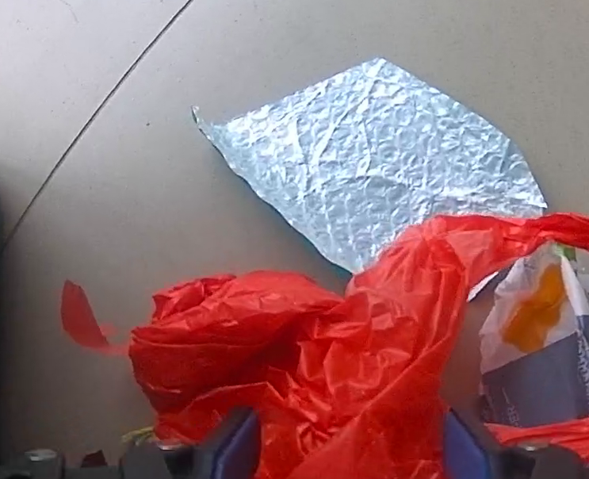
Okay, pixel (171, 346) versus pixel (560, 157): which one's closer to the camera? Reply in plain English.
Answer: In this photo, of pixel (171, 346) and pixel (560, 157), the one closer to the camera is pixel (171, 346).
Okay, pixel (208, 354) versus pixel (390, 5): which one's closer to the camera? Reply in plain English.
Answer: In this photo, of pixel (208, 354) and pixel (390, 5), the one closer to the camera is pixel (208, 354).
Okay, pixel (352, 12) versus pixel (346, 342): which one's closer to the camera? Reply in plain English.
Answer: In this photo, of pixel (352, 12) and pixel (346, 342), the one closer to the camera is pixel (346, 342).
